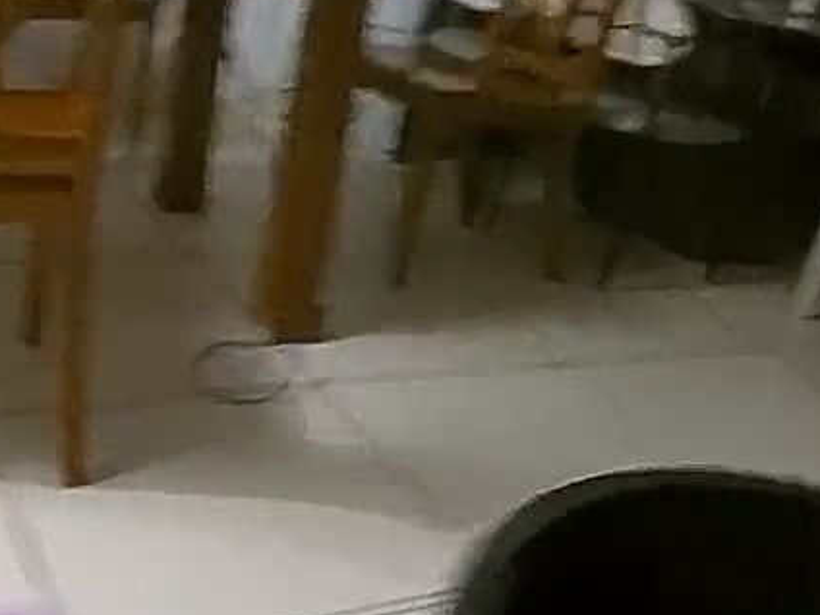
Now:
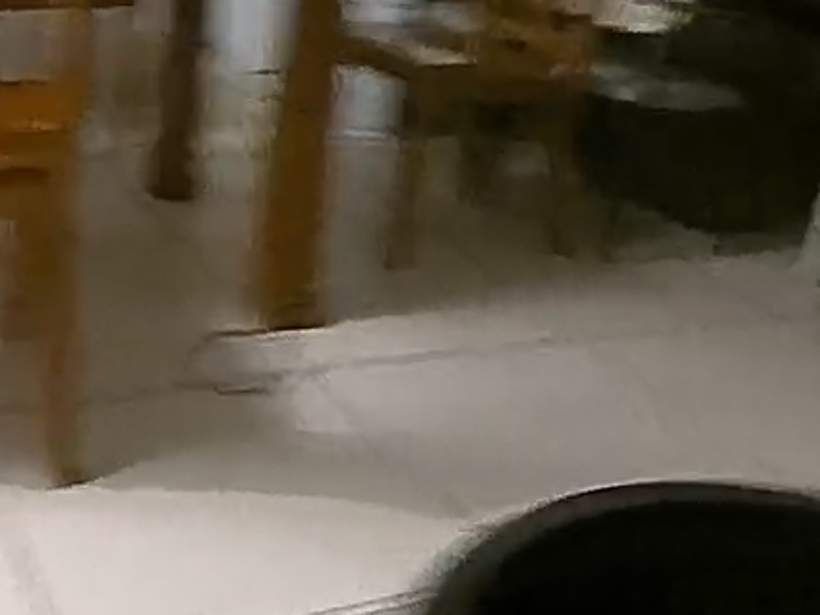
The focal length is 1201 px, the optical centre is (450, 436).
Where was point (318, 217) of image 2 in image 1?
[327, 234]
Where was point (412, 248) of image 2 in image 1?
[413, 269]
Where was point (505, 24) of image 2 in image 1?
[513, 52]
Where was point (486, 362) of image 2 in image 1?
[484, 382]
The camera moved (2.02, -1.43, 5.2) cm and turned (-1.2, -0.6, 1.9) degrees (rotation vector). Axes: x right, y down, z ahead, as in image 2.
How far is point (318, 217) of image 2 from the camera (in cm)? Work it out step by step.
In image 1: (327, 234)
Lens distortion: small
With the camera's turn undone = (327, 234) rotated by (1.2, 0.6, -1.9) degrees = (332, 212)
Shift in x = 332 - 318 = 14 px
Pixels from centre = 332 - 450 = -118 px
Depth = (focal length · move right - pixels from centre · move ahead) / shift = (1201 · 2.02 - (-118) · 5.2) / 14 = (2426.02 - (-613.6)) / 14 = 3039.62 / 14 = 217.1 cm
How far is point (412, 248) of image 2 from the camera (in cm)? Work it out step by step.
In image 1: (413, 269)
Lens distortion: small
With the camera's turn undone = (413, 269) rotated by (1.2, 0.6, -1.9) degrees = (420, 244)
Shift in x = 420 - 412 = 8 px, too small to triangulate
Estimated depth ≈ 265.8 cm
